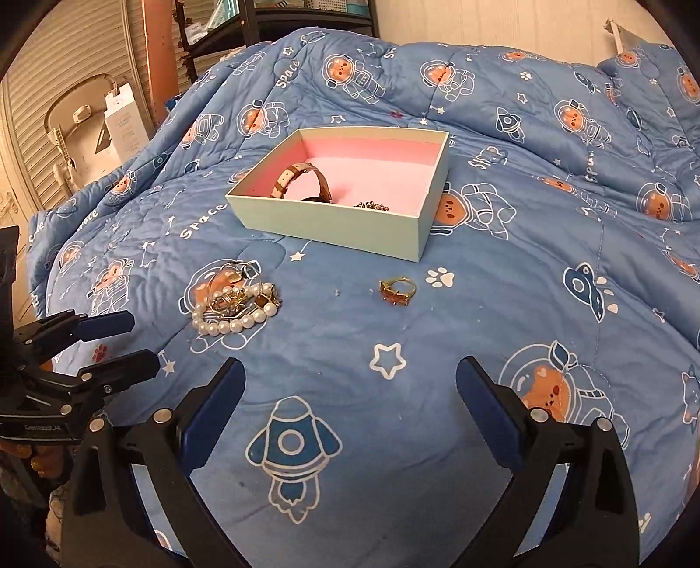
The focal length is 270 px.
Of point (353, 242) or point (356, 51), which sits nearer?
point (353, 242)

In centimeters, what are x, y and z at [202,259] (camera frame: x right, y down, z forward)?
(-15.0, -2.3, 24.5)

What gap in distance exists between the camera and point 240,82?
38.9cm

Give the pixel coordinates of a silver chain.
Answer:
[372,205]

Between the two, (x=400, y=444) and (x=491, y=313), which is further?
(x=491, y=313)

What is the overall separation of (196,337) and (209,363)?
0.101ft

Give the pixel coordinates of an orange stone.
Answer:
(397,290)

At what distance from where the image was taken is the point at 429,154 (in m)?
0.27

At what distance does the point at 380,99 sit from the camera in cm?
42.2

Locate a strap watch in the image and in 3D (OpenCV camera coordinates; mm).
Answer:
(306, 184), at (-53, -120, 313)

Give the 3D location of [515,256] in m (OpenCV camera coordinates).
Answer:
(0.137, -0.021, 0.191)

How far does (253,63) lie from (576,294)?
0.63m

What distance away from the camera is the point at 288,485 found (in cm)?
10.3

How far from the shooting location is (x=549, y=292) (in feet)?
0.53

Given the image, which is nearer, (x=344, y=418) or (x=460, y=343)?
(x=344, y=418)

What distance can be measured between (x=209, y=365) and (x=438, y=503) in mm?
162

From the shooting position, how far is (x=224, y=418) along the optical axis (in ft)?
0.27

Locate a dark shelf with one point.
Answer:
(271, 26)

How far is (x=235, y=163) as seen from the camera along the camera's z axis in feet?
1.39

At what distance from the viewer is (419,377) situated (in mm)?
142

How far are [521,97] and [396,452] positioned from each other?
52.7 centimetres
